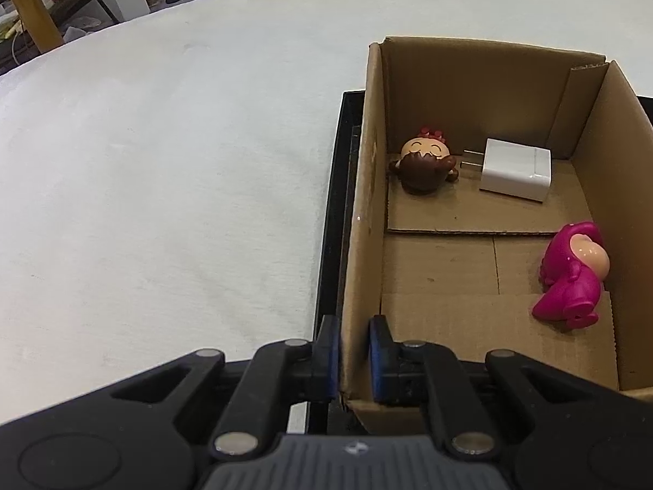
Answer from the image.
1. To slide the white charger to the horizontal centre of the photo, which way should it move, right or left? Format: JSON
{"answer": "left"}
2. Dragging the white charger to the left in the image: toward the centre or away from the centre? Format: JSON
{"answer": "toward the centre"}
